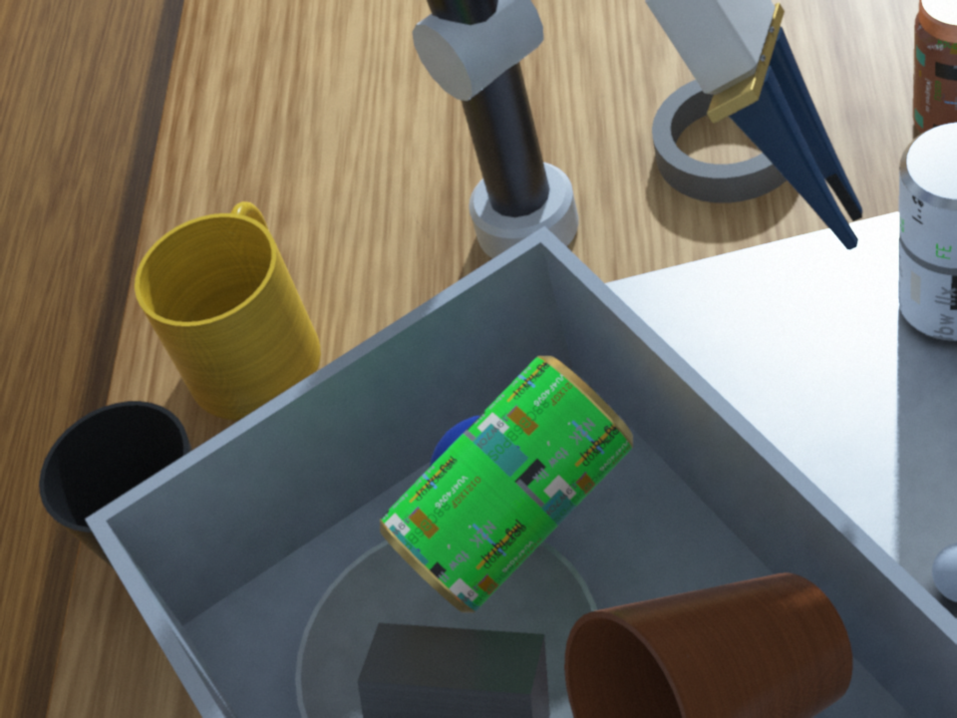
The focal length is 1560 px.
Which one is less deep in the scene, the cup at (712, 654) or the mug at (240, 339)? The cup
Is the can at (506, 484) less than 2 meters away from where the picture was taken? Yes
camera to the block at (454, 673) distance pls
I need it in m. Approximately 0.753 meters
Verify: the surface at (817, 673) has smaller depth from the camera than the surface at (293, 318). Yes
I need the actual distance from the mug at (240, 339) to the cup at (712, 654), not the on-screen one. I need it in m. Approximately 0.406 meters
